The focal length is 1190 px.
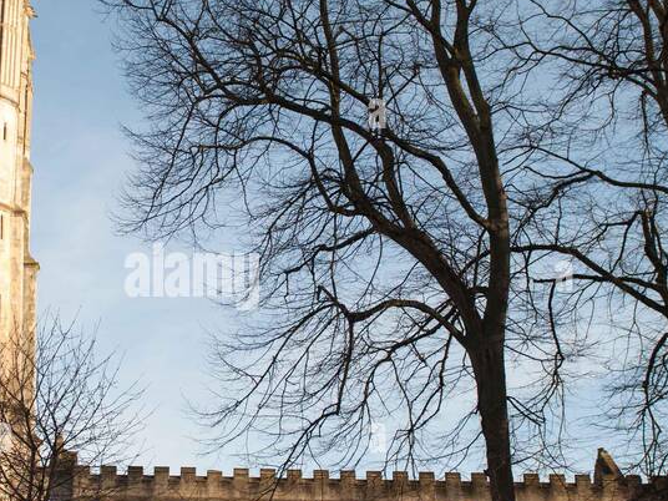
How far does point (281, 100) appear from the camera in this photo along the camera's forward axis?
50.3 ft

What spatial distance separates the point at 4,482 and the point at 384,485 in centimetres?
1384

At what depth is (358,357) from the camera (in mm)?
14535

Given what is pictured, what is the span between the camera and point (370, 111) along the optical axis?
15.7 meters

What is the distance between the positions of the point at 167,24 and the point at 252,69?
136 centimetres

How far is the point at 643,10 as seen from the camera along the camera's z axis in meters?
16.2

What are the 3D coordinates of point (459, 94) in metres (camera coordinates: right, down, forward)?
(1.56, -1.97, 15.65)

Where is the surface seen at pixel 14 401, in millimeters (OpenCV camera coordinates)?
(-6409, 3028, 23262)

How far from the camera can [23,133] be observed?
129 ft

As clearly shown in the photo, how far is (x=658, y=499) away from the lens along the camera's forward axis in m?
15.6

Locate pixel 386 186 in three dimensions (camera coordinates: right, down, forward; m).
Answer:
(0.64, -0.80, 15.27)

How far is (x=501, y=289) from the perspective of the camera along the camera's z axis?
14073 mm

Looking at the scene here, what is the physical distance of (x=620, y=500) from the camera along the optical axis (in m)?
33.5

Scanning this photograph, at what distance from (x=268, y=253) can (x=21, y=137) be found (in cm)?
2603

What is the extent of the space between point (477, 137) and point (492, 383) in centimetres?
332

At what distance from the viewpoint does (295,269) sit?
48.7ft

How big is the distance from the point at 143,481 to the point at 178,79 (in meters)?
18.5
